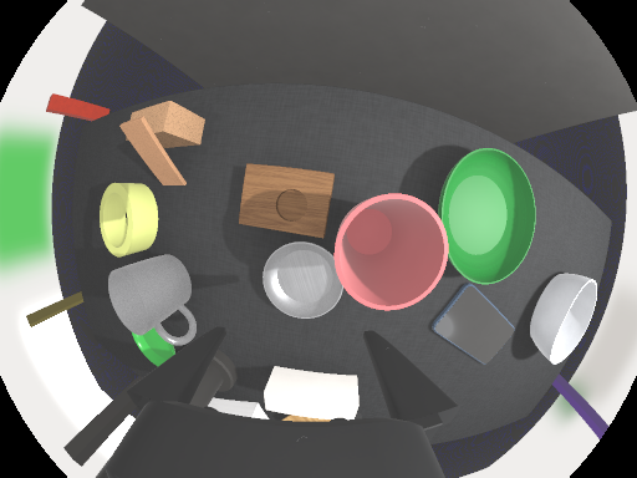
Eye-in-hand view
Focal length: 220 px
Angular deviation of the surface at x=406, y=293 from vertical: 1°
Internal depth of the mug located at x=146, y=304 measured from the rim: 88mm
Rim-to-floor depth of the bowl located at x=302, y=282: 16mm
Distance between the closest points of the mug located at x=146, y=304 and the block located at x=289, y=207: 115mm
